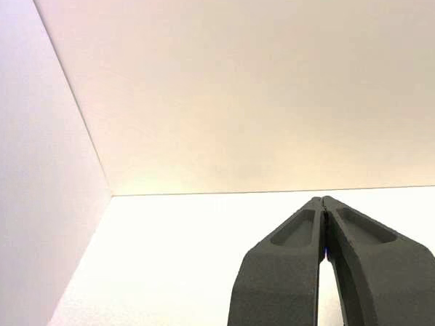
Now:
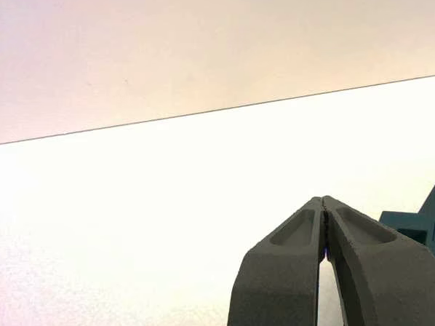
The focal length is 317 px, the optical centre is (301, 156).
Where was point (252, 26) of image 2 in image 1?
[304, 143]
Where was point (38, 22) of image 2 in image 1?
[181, 128]
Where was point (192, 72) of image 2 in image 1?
[259, 165]
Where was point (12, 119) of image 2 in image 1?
[135, 181]
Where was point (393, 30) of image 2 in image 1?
[395, 154]
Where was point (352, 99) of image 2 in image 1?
[364, 195]
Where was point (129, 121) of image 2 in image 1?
[207, 191]
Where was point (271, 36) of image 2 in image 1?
[315, 149]
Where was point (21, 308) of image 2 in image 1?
[130, 309]
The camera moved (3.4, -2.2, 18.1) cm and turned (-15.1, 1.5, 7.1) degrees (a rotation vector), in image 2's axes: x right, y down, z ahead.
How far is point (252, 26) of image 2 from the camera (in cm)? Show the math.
Match in image 1: (304, 143)
Lens distortion: small
Without the rotation = (304, 143) rotated by (15.1, -1.5, -7.1) degrees = (289, 57)
Shift in x = 289 - 252 = 37 px
Pixels from centre = 289 - 301 = -12 px
Depth = (focal length * move right - pixels from centre * move ahead) / shift = (317 * 3.4 - (-12) * 18.1) / 37 = (1077.8 - (-217.2)) / 37 = 1295 / 37 = 35.0 cm
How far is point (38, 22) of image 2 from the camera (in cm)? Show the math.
Match in image 1: (181, 128)
Lens distortion: small
Without the rotation = (181, 128) rotated by (15.1, -1.5, -7.1) degrees = (156, 56)
Shift in x = 156 - 38 = 118 px
Pixels from centre = 156 - 301 = -145 px
Depth = (focal length * move right - pixels from centre * move ahead) / shift = (317 * 3.4 - (-145) * 18.1) / 118 = (1077.8 - (-2624.5)) / 118 = 3702.3 / 118 = 31.4 cm
